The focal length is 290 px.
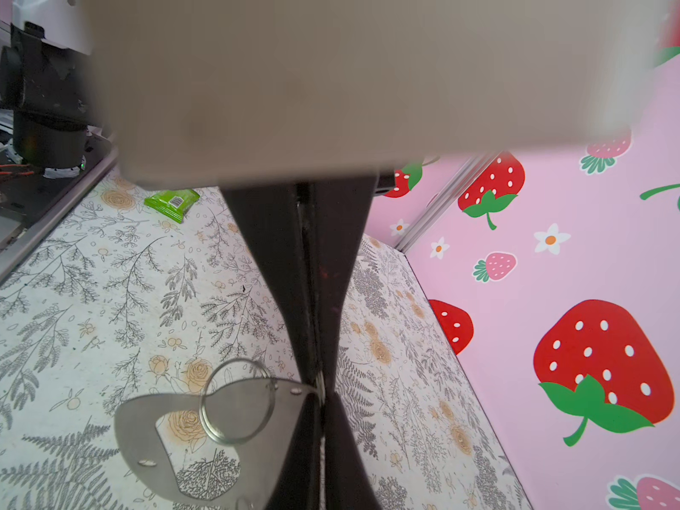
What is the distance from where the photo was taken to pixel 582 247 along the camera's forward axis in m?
0.57

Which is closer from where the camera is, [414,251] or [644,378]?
[644,378]

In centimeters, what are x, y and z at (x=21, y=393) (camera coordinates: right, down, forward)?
(-23.8, 9.7, 20.0)

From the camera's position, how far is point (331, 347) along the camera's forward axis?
3.92 inches

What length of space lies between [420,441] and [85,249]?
48.2 centimetres

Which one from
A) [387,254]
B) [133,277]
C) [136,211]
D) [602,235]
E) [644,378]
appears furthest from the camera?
[387,254]

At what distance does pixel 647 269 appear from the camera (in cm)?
48.7

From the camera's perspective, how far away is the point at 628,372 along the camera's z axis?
1.533 feet

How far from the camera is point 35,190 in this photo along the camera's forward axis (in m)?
0.30

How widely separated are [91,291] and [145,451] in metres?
0.16

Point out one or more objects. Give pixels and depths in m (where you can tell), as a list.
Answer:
- key (135, 434): 0.227 m
- keyring (205, 409)

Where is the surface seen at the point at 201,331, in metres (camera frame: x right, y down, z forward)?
(-0.160, 0.082, 0.321)

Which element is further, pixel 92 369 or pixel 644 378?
pixel 644 378

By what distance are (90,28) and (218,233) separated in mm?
422

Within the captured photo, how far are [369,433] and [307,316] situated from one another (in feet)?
1.12

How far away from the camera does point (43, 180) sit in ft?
1.03

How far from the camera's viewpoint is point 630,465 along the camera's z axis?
434 mm

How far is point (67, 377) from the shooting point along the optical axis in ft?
0.73
